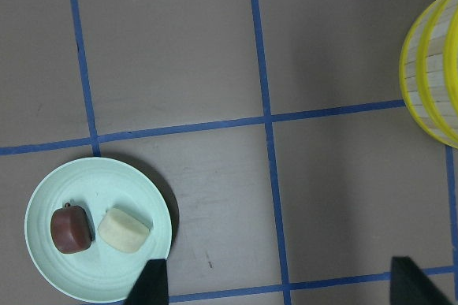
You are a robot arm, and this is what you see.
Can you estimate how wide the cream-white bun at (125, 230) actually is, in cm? 6.3 cm
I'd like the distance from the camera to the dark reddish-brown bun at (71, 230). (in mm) 475 mm
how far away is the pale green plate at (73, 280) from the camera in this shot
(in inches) 20.1 in
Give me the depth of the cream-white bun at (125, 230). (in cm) 47.4 cm
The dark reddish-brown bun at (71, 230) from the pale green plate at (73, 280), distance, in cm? 8.9 cm
